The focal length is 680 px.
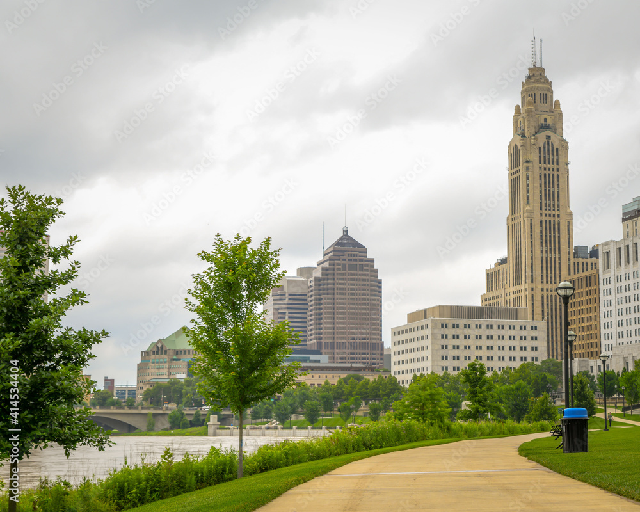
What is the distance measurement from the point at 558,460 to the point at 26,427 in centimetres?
1495

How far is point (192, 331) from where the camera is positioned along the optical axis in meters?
26.1

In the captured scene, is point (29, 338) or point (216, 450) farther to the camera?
point (216, 450)

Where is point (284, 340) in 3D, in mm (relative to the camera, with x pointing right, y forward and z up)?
(-1331, 25594, -3154)

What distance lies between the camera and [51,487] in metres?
23.8

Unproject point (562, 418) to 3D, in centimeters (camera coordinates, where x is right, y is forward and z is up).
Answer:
(841, 2364, -564)

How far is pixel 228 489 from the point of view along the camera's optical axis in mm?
19859

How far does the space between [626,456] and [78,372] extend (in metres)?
16.0

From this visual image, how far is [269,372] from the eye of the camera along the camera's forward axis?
1009 inches

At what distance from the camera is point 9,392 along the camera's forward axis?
1541cm

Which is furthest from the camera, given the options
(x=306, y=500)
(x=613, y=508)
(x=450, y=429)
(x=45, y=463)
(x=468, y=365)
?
(x=45, y=463)

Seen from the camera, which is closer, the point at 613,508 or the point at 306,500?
the point at 613,508

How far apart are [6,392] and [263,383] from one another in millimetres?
11363

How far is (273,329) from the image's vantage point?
84.5 feet

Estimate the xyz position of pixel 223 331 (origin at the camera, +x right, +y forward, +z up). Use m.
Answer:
(-3.69, 26.02, -2.89)

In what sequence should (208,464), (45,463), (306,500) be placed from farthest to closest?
(45,463) > (208,464) > (306,500)

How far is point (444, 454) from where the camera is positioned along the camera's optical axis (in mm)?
26594

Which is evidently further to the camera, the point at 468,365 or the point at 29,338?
the point at 468,365

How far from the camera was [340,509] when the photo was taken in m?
14.2

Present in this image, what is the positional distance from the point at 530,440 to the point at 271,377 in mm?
16277

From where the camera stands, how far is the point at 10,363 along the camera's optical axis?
15.8m

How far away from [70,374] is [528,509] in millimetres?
10554

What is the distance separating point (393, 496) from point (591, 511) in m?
4.42
